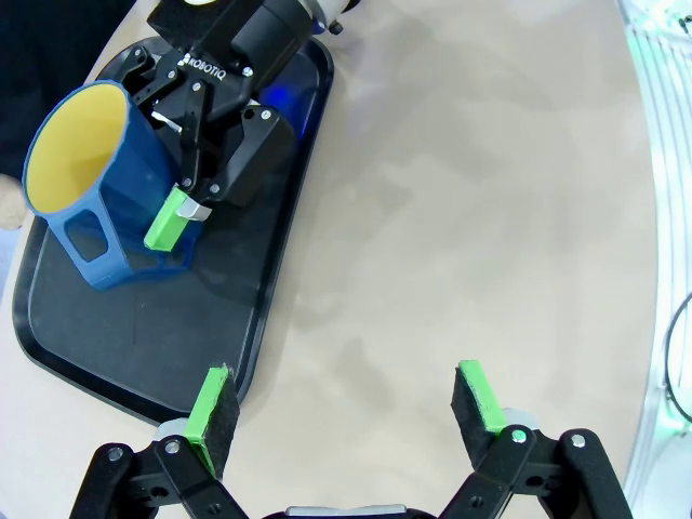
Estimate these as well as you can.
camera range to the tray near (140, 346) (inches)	10.8
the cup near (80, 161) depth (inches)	7.7
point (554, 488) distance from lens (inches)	3.4
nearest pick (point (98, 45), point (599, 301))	point (599, 301)
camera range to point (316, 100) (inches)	11.9
